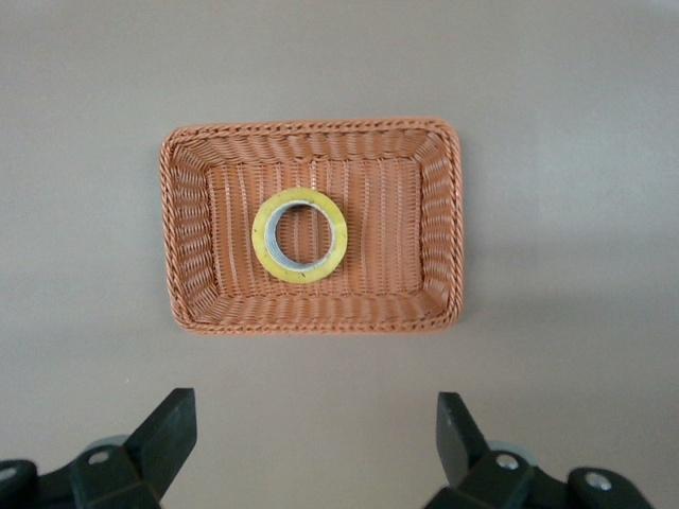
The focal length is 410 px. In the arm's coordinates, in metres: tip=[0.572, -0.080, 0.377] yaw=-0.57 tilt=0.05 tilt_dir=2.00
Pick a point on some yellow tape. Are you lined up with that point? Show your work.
Yellow tape: at (286, 269)
Spot straight below the gripper: (348, 289)
Error right in the picture ≈ -0.070 m
Error up in the picture ≈ 0.033 m
Picture right, in the arm's axes = (cos(yaw), sin(yaw)) = (cos(-0.57), sin(-0.57)) = (0.842, -0.540)
Picture up, in the arm's axes = (-sin(yaw), cos(yaw)) = (0.540, 0.842)
Move = error right × picture right + error up × picture up = -0.070 × (0.842, -0.540) + 0.033 × (0.540, 0.842) = (-0.041, 0.066) m
Target = tip + move = (0.572, -0.080) + (-0.041, 0.066) = (0.531, -0.014) m
Distance to move = √((-0.041)² + 0.066²) = 0.078 m
Lined up (within 0.02 m)? 0.078 ≥ 0.02, so no
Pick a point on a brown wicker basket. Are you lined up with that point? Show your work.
Brown wicker basket: at (389, 172)
Spot straight below the gripper: (348, 289)
Error right in the picture ≈ 0.056 m
Error up in the picture ≈ 0.149 m
Picture right, in the arm's axes = (cos(yaw), sin(yaw)) = (cos(-0.57), sin(-0.57)) = (0.842, -0.540)
Picture up, in the arm's axes = (-sin(yaw), cos(yaw)) = (0.540, 0.842)
Move = error right × picture right + error up × picture up = 0.056 × (0.842, -0.540) + 0.149 × (0.540, 0.842) = (0.128, 0.095) m
Target = tip + move = (0.572, -0.080) + (0.128, 0.095) = (0.700, 0.015) m
Distance to move = √(0.128² + 0.095²) = 0.159 m
Lined up (within 0.02 m)? 0.159 ≥ 0.02, so no
